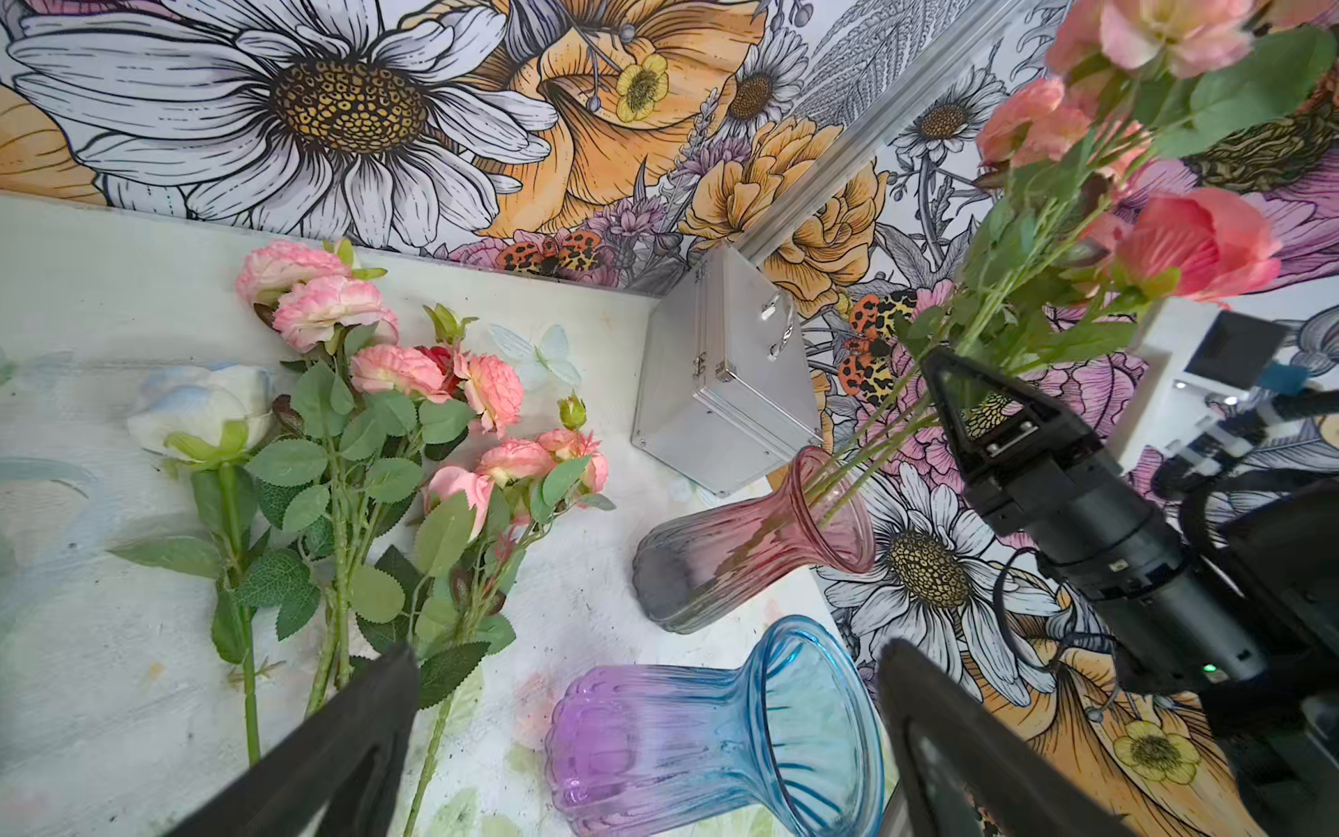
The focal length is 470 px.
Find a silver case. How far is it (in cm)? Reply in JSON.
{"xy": [727, 411], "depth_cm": 51.5}
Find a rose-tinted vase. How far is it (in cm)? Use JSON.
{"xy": [708, 559], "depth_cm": 42.9}
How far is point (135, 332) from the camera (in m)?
0.32
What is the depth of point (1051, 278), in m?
0.33
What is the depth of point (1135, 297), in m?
0.29
